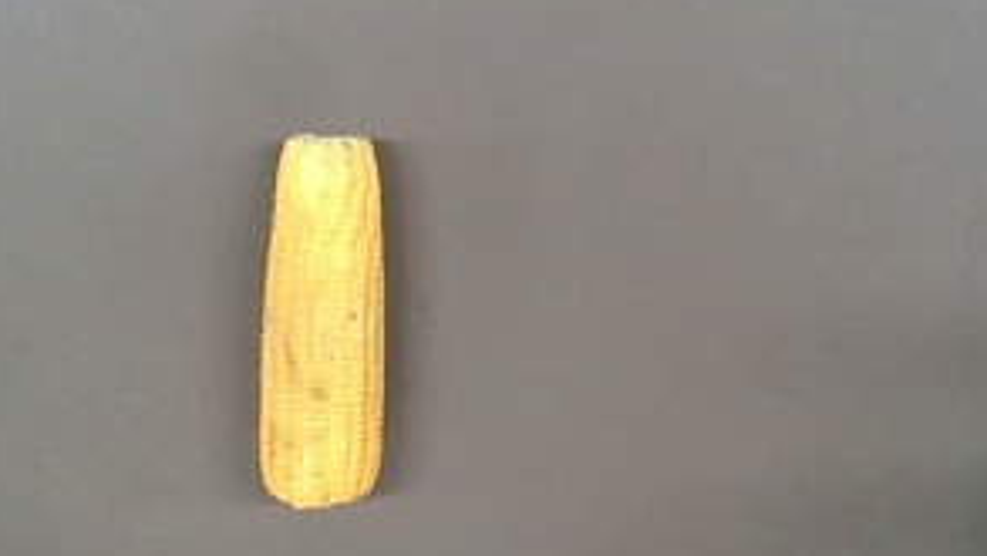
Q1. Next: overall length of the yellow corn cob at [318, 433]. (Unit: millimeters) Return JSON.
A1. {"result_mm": 150}

